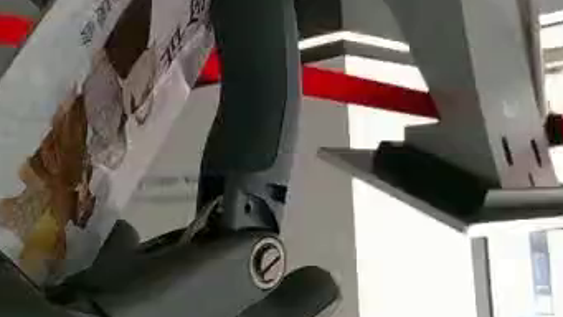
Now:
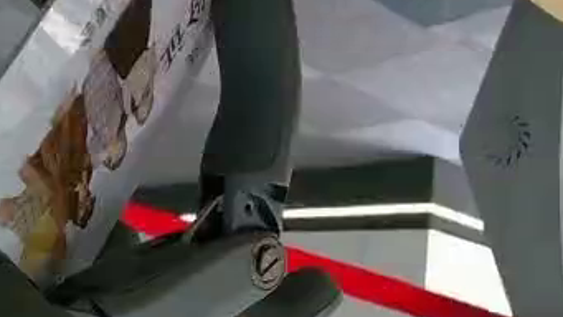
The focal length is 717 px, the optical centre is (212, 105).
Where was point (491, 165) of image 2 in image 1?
out of view
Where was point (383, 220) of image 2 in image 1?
[301, 55]
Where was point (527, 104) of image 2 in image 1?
out of view
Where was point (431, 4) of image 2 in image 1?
out of view
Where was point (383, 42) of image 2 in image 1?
out of view
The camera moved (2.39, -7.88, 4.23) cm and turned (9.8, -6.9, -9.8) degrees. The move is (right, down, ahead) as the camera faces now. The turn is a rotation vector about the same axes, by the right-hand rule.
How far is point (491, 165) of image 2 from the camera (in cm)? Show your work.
Match in image 1: out of view, so can't triangulate
Depth by eye ≈ 122.8 cm
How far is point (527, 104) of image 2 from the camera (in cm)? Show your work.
Match in image 1: out of view, so can't triangulate
Depth by eye ≈ 120.5 cm
